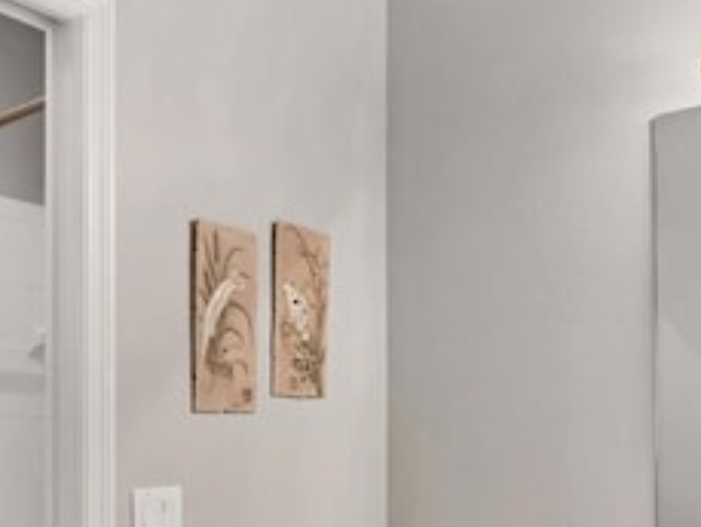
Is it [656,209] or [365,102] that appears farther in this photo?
[365,102]

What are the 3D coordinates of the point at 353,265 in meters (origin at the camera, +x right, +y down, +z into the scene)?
(0.02, 0.01, 2.39)

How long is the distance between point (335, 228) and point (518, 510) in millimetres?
874

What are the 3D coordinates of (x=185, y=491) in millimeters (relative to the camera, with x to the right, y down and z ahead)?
(-344, 497, 1893)

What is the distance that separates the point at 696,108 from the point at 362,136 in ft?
3.01

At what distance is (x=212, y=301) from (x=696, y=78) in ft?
3.93

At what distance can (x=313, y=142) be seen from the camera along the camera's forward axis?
91.4 inches

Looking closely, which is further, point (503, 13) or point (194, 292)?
point (503, 13)

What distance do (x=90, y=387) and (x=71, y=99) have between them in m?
0.55

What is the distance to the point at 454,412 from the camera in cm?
225

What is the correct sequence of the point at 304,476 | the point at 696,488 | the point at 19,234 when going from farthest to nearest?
the point at 19,234 > the point at 304,476 > the point at 696,488

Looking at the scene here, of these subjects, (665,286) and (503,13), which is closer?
(665,286)

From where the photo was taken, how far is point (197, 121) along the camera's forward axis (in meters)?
2.05

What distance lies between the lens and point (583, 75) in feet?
7.04

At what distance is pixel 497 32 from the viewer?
7.65 feet

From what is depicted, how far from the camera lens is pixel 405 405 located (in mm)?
2372

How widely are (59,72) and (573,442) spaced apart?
4.40 ft

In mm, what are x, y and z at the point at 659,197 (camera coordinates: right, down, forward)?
(717, -153, 1946)

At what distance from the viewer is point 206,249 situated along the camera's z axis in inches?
78.9

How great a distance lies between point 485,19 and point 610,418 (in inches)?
43.2

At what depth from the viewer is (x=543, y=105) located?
2207 millimetres

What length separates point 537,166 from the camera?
2.19 m

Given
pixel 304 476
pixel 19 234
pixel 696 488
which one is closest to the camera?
pixel 696 488
